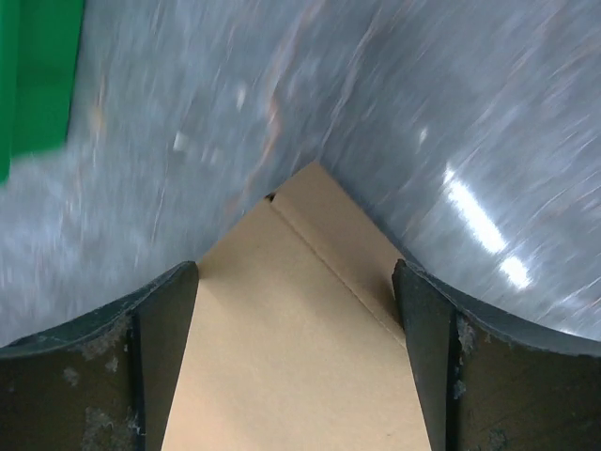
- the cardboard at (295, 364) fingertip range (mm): 42
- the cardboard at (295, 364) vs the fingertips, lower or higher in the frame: lower
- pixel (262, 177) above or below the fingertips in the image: above
